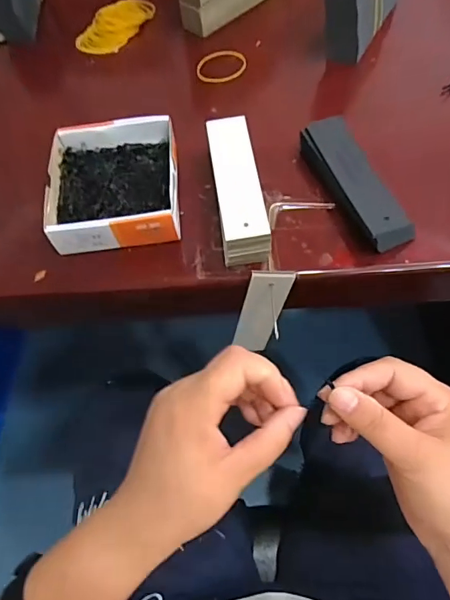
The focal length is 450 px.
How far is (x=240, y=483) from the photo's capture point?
237mm

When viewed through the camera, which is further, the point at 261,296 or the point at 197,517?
the point at 261,296

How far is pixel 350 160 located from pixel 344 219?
4.5cm

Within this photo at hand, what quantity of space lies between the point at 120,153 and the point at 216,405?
0.264 m

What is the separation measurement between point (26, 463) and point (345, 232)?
3.073 ft

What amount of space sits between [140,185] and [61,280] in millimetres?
100

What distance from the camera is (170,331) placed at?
116.7 centimetres

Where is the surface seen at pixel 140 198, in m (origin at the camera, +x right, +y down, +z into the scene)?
(-0.069, -0.081, 0.376)

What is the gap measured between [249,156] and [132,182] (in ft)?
0.321

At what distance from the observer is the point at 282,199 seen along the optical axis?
1.244 feet

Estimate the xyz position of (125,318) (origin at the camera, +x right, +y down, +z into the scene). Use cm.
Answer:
(-25.3, 4.8, 116.0)

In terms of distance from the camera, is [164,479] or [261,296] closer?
[164,479]

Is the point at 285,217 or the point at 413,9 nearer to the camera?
the point at 285,217

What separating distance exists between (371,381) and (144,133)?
28.4 centimetres

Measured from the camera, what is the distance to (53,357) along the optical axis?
1245 mm

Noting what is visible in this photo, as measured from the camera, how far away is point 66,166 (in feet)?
1.294

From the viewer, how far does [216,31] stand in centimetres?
50.9

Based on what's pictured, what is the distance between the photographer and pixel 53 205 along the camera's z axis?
0.365 m

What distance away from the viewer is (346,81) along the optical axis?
481 mm

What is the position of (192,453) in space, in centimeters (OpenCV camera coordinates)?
(-1.7, 7.9, 22.7)

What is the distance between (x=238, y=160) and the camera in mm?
364

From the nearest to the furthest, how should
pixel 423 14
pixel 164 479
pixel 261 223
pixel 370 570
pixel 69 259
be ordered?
pixel 164 479 < pixel 261 223 < pixel 69 259 < pixel 370 570 < pixel 423 14

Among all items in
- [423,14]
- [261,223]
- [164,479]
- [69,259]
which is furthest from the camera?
[423,14]
